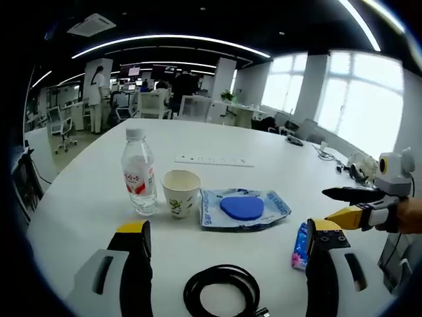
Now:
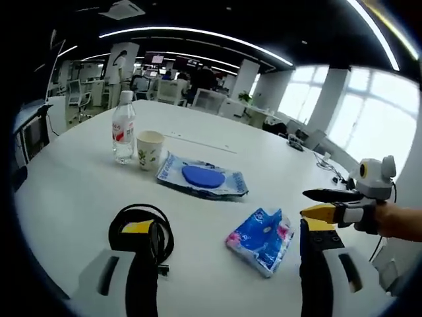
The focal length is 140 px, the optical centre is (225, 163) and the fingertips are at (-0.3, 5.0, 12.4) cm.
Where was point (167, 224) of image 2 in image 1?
[250, 279]
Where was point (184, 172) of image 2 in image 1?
[225, 208]
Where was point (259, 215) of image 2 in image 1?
[304, 229]
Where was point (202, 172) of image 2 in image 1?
[240, 202]
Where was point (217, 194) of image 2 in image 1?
[267, 223]
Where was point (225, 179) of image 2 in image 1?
[264, 203]
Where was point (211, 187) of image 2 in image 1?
[256, 217]
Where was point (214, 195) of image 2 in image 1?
[264, 226]
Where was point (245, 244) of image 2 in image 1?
[306, 260]
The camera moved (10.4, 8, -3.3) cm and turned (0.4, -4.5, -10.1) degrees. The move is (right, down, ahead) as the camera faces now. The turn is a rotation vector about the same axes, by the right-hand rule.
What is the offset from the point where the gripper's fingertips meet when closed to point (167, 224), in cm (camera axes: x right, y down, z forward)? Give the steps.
Match in image 1: (250, 279)
Lens distortion: too large to triangulate
Depth by eye ≈ 19.7 cm
Right of the camera ≈ -9.4 cm
Down from the camera ≈ 10.0 cm
Offset = (right, down, depth) − fingertips = (-9.4, 10.0, 19.7) − (-0.3, 5.0, 12.4) = (-9.1, 5.0, 7.3) cm
Between the fingers? no
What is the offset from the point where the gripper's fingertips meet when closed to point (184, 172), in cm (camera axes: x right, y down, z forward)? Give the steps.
Match in image 1: (225, 208)
Lens distortion: small
Corrected for the turn = (225, 208) rotated by (-0.4, 4.5, 10.1) degrees = (228, 209)
Shift in x = 228 − 184 = 44 px
Pixels from centre = 228 − 225 = 3 px
Depth = (focal length × move right − pixels from centre × move ahead) ÷ shift = (140 × 10.4 − 3 × (-3.3)) ÷ 44 = (1456 − (-9.9)) ÷ 44 = 1465.9 ÷ 44 = 33.3 cm
Right of the camera ≈ -9.9 cm
Down from the camera ≈ 2.4 cm
Offset = (right, down, depth) − fingertips = (-9.9, 2.4, 33.3) − (-0.3, 5.0, 12.4) = (-9.6, -2.6, 20.9) cm
Between the fingers? no
